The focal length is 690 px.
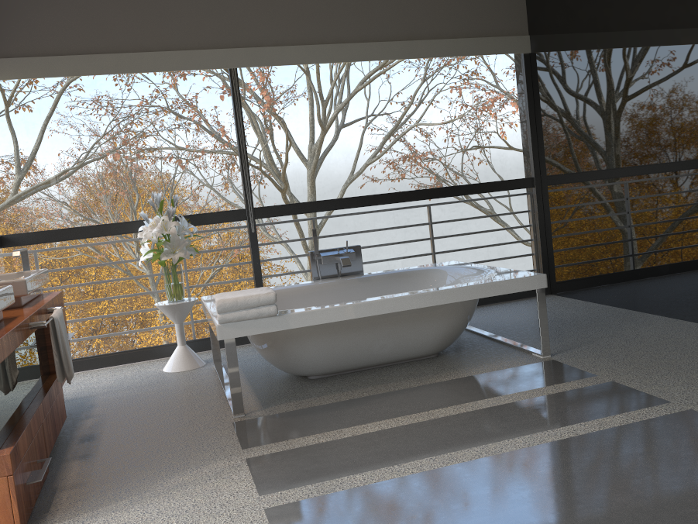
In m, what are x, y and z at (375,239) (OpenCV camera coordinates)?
(0.29, -0.25, 7.41)

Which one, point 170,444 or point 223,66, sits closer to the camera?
point 170,444

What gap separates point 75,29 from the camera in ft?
16.6

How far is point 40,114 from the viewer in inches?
277

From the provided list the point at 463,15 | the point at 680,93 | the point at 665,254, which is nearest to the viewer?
the point at 680,93

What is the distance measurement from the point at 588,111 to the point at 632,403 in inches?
115

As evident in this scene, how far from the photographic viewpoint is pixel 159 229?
4.77 m

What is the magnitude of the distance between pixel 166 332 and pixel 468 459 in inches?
1376

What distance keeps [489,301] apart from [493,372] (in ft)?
7.33

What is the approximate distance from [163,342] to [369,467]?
36.0m

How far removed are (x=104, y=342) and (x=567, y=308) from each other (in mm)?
48500

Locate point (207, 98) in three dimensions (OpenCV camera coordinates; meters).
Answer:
(-1.49, -1.72, 7.22)

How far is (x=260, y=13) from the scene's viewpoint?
5394mm

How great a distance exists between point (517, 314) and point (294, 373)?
2160 millimetres

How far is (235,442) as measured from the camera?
3.27 meters

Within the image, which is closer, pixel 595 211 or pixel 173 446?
pixel 173 446

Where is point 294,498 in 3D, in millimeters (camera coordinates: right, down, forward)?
(-201, 878, 2574)

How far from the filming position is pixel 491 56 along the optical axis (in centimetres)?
824

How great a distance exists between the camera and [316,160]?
18.5 metres

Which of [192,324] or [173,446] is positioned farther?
[192,324]

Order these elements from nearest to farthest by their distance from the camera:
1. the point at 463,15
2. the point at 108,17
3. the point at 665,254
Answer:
the point at 665,254, the point at 108,17, the point at 463,15

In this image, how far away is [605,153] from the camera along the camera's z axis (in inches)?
206

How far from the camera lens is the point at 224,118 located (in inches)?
285
